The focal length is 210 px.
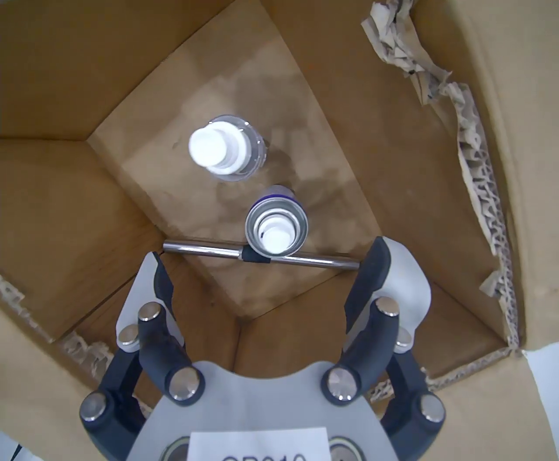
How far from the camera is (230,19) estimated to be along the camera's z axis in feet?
0.57

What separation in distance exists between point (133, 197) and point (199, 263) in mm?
104

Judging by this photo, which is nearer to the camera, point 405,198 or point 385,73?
point 385,73

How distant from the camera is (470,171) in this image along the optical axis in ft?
0.25

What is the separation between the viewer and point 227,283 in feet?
0.87

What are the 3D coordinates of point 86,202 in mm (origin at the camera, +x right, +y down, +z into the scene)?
(-167, -23, 183)

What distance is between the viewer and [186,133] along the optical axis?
8.17 inches

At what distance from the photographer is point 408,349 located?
74 mm

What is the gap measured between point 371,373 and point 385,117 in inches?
4.84

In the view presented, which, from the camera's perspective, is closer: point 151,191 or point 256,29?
point 256,29

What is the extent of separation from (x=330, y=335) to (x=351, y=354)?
15.4 centimetres

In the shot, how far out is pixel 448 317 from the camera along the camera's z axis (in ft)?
0.48

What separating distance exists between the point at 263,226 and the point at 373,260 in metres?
0.06

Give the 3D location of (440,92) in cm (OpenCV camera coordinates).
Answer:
(6.2, -5.0, 7.1)

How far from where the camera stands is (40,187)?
0.496 feet

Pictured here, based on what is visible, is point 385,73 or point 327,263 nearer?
point 385,73

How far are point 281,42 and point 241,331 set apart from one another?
32.4cm

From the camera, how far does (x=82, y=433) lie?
0.383ft

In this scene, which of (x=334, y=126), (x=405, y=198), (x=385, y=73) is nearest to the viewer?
(x=385, y=73)

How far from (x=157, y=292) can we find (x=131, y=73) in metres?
0.20

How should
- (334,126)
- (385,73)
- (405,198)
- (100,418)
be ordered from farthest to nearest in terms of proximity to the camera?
(334,126), (405,198), (385,73), (100,418)

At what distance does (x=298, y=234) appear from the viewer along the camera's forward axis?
0.447ft

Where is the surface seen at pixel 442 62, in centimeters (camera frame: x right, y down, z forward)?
(6.0, -5.8, 6.7)
